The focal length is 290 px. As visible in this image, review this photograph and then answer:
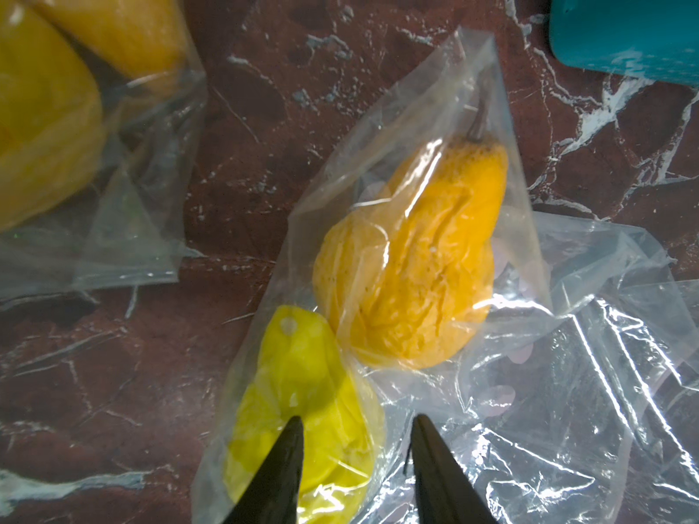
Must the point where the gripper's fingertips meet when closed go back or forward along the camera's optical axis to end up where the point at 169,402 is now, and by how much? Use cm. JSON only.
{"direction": "forward", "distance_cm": 4.4}

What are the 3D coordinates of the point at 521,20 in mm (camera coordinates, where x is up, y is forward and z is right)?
(122, 154, 93)

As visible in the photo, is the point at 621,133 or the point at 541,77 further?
the point at 621,133

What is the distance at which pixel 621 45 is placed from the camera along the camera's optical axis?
0.126 m

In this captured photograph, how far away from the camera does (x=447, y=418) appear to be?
19.0cm

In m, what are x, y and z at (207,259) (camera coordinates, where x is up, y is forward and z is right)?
(0.001, 0.132, -0.062)

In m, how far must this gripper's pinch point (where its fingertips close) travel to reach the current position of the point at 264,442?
0.034

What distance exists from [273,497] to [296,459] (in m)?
0.019

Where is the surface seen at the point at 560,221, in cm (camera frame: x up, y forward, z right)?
(2.5, 18.9, 14.0)

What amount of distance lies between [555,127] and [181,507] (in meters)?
0.284

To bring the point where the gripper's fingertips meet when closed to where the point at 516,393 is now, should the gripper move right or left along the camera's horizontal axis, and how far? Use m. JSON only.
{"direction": "right", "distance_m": 0.117}

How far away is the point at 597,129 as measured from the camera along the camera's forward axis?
184mm

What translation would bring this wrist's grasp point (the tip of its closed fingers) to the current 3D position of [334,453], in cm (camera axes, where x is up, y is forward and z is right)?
(-1.2, 0.7, -0.8)

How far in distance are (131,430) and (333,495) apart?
99 millimetres

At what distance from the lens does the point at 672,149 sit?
20.9 centimetres

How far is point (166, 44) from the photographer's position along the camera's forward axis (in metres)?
0.092

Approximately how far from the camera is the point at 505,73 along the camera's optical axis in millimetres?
157

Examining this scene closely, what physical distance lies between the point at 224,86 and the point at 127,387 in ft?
0.421

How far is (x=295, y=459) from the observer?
8.1 cm

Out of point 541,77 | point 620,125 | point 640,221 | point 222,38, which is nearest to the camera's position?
point 222,38

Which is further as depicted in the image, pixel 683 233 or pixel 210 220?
pixel 683 233

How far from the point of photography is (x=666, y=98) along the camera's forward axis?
0.197m

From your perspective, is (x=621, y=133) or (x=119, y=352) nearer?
(x=119, y=352)

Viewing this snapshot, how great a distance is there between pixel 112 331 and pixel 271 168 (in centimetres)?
9.3

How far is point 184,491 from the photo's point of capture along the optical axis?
149 mm

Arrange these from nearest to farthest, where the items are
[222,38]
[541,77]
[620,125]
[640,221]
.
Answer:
[222,38], [541,77], [620,125], [640,221]

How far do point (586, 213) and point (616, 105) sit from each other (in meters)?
0.066
